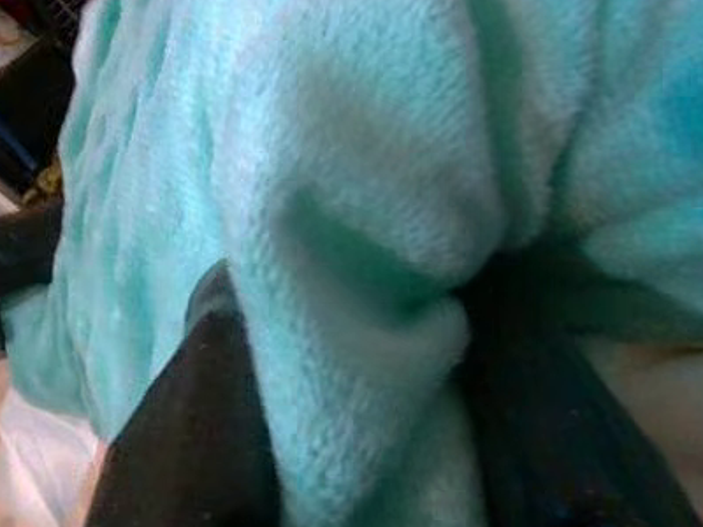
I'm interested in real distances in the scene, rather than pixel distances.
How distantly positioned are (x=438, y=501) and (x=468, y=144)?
0.032m

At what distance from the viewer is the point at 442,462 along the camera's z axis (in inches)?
2.50

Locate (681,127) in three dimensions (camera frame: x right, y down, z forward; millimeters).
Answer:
(32, -13, 71)

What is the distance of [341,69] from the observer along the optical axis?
6.3 cm

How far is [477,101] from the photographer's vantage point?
0.066m

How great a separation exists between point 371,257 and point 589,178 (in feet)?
0.092

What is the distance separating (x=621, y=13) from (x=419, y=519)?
0.164 feet

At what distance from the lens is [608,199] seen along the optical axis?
0.080m

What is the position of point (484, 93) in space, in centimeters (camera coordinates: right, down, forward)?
(1.2, -1.6, 6.8)

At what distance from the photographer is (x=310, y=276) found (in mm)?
61

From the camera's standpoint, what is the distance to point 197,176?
0.364 feet

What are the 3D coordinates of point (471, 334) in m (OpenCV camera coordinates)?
(0.012, 0.007, 0.071)

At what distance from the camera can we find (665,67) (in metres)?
0.070

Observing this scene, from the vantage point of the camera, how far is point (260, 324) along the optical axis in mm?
60

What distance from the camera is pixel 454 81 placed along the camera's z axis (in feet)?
0.211

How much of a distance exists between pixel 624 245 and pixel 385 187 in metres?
0.035

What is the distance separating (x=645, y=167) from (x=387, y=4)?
0.105 ft
